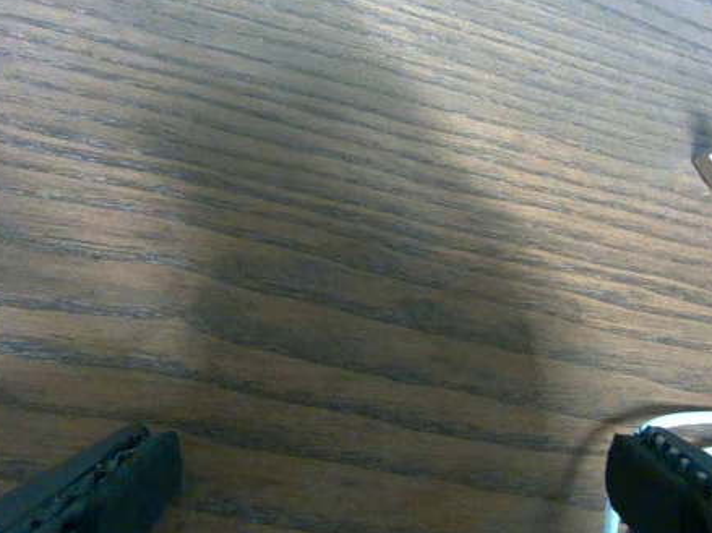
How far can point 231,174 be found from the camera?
0.419 ft

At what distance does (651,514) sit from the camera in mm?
74

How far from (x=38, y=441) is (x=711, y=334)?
0.559 feet

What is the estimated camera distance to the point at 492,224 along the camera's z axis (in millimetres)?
141

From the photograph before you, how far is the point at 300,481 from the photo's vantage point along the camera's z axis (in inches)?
4.27

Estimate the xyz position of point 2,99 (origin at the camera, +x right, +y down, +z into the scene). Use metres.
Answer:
(-0.077, -0.036, 0.121)

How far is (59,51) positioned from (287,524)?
0.386 feet

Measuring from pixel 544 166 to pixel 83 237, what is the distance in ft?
0.398

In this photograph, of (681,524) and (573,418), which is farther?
(573,418)

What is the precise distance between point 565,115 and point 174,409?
0.454ft

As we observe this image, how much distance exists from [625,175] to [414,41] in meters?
0.078

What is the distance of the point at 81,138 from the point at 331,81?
0.062 metres

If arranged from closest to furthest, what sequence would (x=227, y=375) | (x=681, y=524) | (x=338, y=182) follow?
(x=681, y=524) < (x=227, y=375) < (x=338, y=182)

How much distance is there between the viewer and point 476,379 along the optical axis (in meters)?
0.125

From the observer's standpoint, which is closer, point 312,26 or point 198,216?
point 198,216

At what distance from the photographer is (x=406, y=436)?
117mm

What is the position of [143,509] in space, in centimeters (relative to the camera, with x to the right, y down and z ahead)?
(-3.2, 3.6, 8.1)

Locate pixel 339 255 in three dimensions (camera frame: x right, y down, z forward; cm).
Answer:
(-0.4, -0.3, 12.7)

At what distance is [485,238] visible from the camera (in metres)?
0.139

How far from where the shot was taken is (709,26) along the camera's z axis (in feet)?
0.649

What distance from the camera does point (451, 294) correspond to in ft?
0.430

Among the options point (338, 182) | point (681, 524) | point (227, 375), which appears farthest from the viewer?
point (338, 182)

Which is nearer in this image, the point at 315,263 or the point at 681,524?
the point at 681,524
